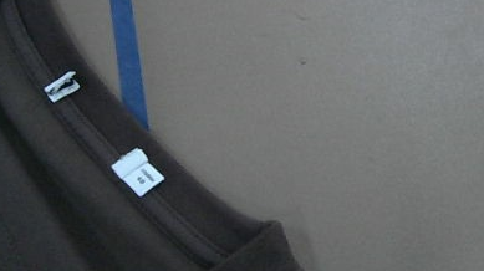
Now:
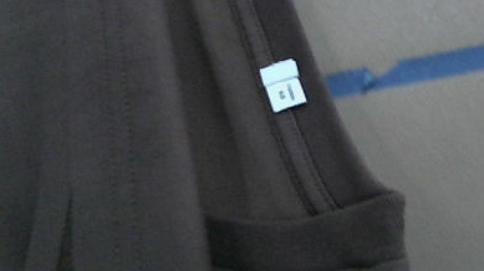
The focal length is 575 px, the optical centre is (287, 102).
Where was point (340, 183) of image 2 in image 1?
moved
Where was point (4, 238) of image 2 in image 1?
out of view
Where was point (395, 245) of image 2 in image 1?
moved
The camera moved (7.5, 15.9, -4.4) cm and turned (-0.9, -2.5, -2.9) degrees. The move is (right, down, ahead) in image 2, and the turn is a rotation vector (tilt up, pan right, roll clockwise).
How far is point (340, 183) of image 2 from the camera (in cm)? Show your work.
Match in image 1: it moved, so can't triangulate
Depth ≈ 19.0 cm
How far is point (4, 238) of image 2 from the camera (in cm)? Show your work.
Match in image 1: out of view, so can't triangulate
Depth ≈ 20.5 cm
